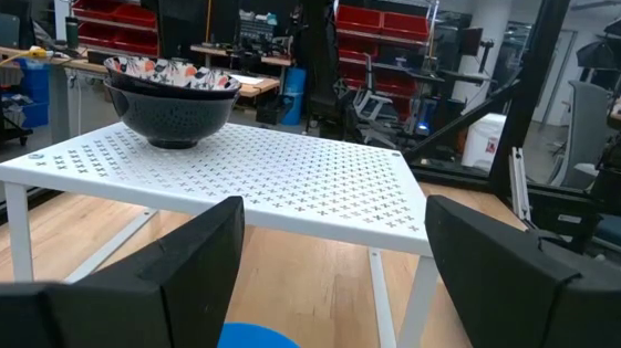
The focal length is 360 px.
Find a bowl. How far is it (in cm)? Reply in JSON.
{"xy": [174, 120], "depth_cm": 29.9}
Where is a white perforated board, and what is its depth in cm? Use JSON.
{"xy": [333, 189], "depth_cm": 29.2}
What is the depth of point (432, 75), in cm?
340.2
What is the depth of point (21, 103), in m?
2.589
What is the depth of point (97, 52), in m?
1.947
